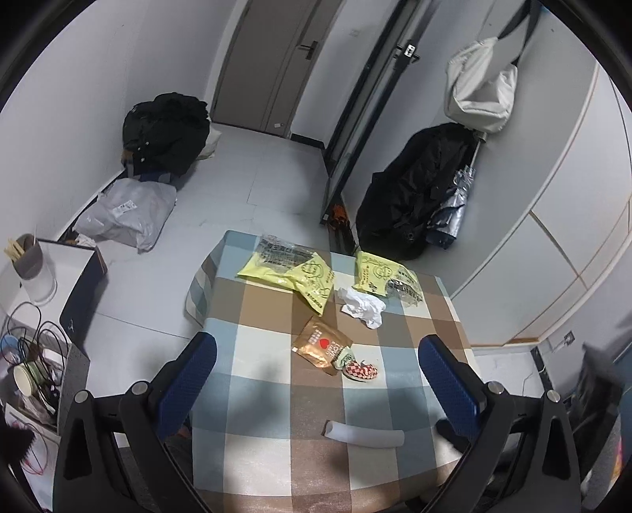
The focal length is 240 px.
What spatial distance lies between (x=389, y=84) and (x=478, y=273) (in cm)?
81.4

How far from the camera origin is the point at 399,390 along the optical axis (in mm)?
280

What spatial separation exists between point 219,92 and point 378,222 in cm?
229.8

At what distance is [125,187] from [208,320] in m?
0.938

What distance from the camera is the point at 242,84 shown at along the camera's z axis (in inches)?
70.60

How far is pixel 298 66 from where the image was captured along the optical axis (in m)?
1.712

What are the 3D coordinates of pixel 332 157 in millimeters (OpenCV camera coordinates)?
(156, -1027, 2064)

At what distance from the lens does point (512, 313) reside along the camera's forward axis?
2.306 ft

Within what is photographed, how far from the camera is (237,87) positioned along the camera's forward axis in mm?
1807

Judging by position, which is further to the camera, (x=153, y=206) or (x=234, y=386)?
(x=153, y=206)

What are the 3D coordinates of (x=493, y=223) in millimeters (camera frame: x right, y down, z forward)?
(416, -106, 450)

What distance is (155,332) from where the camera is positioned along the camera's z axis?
596mm

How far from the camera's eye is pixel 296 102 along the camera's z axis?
6.535 feet

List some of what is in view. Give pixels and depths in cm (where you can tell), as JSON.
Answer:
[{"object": "black bag", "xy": [166, 132], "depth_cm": 75.6}, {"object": "hanging black coat", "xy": [418, 189], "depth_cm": 54.4}, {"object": "cup", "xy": [29, 264]}, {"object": "checked cloth", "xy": [276, 446], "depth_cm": 18.9}, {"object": "crumpled white tissue", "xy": [361, 306], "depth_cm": 33.0}, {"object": "red checked wrapper", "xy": [361, 369], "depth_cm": 26.5}]

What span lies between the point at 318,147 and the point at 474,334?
2281 mm

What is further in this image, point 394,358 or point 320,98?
point 320,98

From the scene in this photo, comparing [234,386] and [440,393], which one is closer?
[440,393]

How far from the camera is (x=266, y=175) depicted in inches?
59.05
